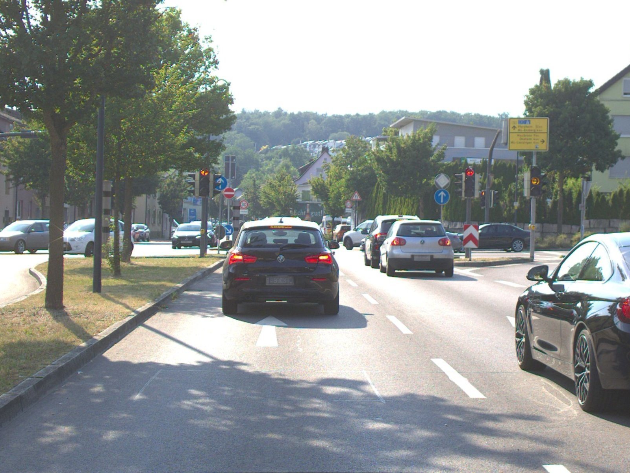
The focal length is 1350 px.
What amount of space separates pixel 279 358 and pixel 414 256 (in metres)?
20.4

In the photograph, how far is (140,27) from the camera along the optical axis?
55.1 ft

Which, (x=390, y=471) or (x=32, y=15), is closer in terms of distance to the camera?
(x=390, y=471)

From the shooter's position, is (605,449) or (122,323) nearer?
(605,449)

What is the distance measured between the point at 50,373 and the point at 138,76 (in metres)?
6.96

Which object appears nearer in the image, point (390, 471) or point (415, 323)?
point (390, 471)

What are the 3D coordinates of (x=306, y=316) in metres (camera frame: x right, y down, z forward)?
(-0.12, 1.18, 19.95)

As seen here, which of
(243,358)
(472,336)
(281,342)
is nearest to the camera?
(243,358)

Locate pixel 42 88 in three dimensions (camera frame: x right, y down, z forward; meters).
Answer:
(-3.43, -1.84, 16.94)

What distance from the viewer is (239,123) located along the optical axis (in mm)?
39006

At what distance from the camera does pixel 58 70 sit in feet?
53.4

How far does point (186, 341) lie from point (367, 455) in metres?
7.69

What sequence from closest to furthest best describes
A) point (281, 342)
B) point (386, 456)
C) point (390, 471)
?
point (390, 471) → point (386, 456) → point (281, 342)

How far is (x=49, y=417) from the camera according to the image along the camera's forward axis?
10129 mm

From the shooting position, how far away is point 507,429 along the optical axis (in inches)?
380

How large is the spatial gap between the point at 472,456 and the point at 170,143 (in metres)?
20.7

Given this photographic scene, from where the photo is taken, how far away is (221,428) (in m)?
9.67

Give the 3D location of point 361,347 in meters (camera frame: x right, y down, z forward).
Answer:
(0.54, 1.27, 15.53)

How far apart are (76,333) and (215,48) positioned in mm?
26290

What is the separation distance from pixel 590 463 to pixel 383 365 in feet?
17.6

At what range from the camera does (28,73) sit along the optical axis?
53.9ft

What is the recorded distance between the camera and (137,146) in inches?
1190

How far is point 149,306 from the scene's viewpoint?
19878 millimetres
